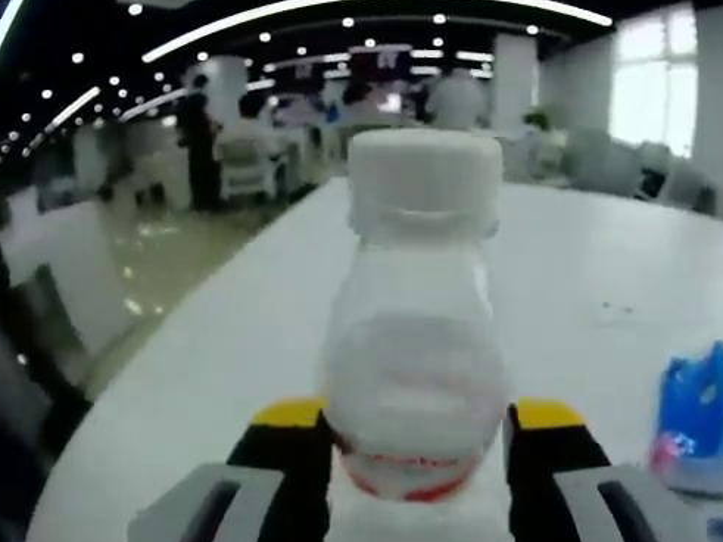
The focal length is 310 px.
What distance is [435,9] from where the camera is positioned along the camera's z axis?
3594 mm

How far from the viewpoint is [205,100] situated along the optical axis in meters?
2.520

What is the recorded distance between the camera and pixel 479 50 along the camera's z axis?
13.280ft

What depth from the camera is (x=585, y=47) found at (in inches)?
114.80

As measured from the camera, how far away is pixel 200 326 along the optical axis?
28.9cm

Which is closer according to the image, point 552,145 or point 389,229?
point 389,229

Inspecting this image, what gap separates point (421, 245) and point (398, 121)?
6.980ft

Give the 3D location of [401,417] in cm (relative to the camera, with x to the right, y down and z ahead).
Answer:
(0.9, 3.8, 7.4)

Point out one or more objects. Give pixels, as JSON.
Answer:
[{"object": "blue packet", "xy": [698, 417]}, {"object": "clear water bottle", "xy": [415, 365]}]

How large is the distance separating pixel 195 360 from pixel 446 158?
0.889 ft

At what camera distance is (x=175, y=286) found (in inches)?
75.96

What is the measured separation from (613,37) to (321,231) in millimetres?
4822

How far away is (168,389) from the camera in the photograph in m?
0.213

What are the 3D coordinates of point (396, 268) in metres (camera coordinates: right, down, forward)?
(0.008, -0.001, 0.071)

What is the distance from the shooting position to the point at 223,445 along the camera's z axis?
17.2 centimetres

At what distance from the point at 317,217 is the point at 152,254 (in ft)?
8.892

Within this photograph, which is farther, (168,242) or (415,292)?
(168,242)

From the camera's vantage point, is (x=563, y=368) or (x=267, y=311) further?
(x=267, y=311)
